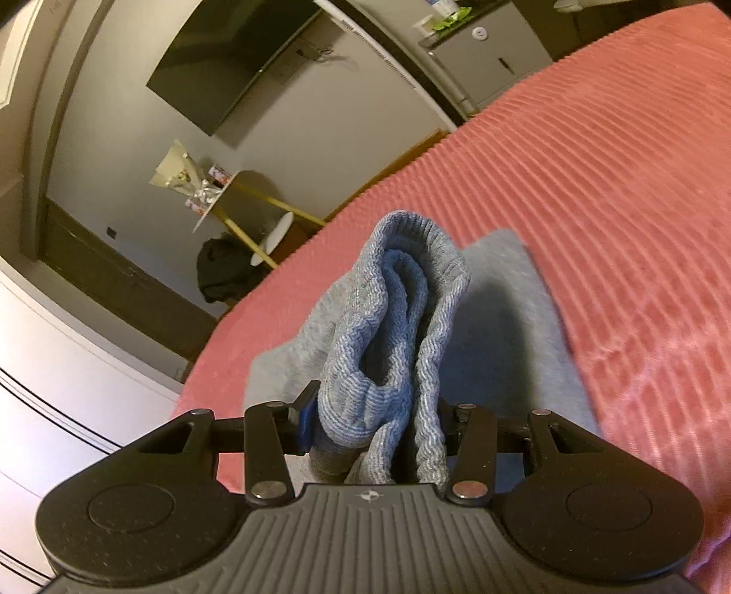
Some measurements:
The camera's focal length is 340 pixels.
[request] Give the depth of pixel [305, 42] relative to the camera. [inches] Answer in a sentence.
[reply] The estimated depth of pixel [305, 42] from the camera is 51 in.
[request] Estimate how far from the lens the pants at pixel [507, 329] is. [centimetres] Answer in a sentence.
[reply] The camera is separated from the pants at pixel [507, 329] by 23 cm.
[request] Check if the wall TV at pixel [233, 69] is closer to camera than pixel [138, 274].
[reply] yes
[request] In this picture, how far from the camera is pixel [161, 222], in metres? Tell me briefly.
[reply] Pixel [161, 222] lies at roughly 2.02 m from the camera.
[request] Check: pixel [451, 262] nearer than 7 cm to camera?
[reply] no
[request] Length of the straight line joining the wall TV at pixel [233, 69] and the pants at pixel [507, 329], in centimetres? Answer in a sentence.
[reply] Measured point to point, the wall TV at pixel [233, 69] and the pants at pixel [507, 329] are 180 cm apart.
